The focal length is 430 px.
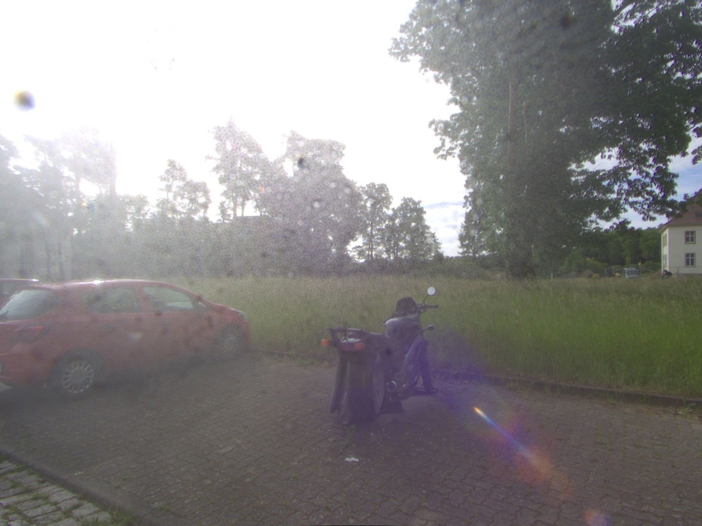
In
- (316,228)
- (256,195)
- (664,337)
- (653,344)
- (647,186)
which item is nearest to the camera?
(664,337)

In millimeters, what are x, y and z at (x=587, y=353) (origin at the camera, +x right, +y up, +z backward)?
(3287, -1211, -5975)

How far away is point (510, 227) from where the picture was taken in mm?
23578

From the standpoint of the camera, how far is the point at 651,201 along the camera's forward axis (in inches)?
950

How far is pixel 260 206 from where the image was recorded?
222 feet

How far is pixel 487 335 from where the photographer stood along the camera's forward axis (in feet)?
21.0

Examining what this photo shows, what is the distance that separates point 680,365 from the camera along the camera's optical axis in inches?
209

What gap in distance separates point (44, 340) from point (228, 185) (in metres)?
51.0

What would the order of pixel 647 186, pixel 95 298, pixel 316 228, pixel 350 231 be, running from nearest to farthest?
pixel 95 298 < pixel 647 186 < pixel 350 231 < pixel 316 228

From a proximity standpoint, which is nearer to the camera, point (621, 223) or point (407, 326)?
point (407, 326)

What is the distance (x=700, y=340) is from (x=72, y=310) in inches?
325

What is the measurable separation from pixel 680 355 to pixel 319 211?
5761cm

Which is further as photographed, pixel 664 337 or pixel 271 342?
pixel 271 342

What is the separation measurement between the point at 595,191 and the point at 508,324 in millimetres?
21747

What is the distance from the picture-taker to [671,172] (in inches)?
865

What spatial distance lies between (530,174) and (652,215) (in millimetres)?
11477

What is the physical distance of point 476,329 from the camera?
21.8ft

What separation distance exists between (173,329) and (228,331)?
1094 mm

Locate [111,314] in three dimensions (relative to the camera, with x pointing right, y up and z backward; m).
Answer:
(-3.26, -0.68, -5.86)

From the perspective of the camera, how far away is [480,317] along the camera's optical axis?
688cm

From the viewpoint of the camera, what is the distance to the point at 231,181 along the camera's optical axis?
160 ft

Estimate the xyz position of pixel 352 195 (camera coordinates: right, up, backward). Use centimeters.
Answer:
(25, 812, -5405)

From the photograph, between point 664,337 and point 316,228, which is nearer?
point 664,337
